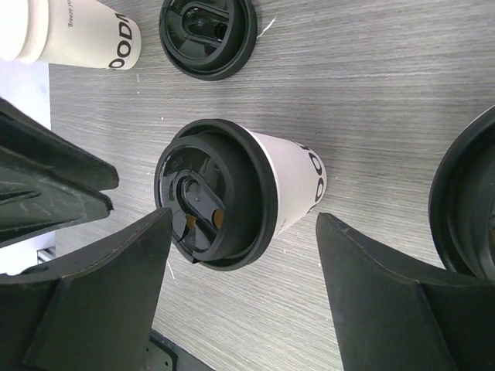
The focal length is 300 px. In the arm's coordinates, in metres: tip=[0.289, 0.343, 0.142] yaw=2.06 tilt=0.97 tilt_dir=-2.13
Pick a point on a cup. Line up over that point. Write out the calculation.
Cup: at (236, 185)
Spot straight below the gripper: (249, 219)
Offset right in the image ≈ -0.003 m
Offset up in the image ≈ 0.018 m
Image right, in the arm's axes = (cos(yaw), sin(yaw)) = (cos(2.06), sin(2.06)) = (-0.470, 0.883)
Image up, in the arm's axes = (-sin(yaw), cos(yaw)) = (-0.883, -0.470)
Move = offset right * image right + offset up * image up = -0.003 * (-0.470, 0.883) + 0.018 * (-0.883, -0.470) = (-0.014, -0.011) m
New position = tip + move = (0.289, 0.343) + (-0.014, -0.011) = (0.275, 0.332) m
Distance to move = sqrt((-0.014)^2 + (-0.011)^2) = 0.018 m
Lined up to begin with (within 0.02 m)? 0.018 < 0.02, so yes
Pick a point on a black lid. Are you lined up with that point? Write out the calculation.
Black lid: at (206, 35)
Spot straight below the gripper: (249, 219)
Offset right in the image ≈ -0.101 m
Offset up in the image ≈ 0.139 m
Image right, in the arm's axes = (cos(yaw), sin(yaw)) = (cos(2.06), sin(2.06)) = (-0.470, 0.883)
Image up, in the arm's axes = (-sin(yaw), cos(yaw)) = (-0.883, -0.470)
Move = offset right * image right + offset up * image up = -0.101 * (-0.470, 0.883) + 0.139 * (-0.883, -0.470) = (-0.075, -0.155) m
New position = tip + move = (0.289, 0.343) + (-0.075, -0.155) = (0.214, 0.188) m
Distance to move = sqrt((-0.075)^2 + (-0.155)^2) = 0.172 m
Lined up (within 0.02 m)? 0.172 >= 0.02, so no
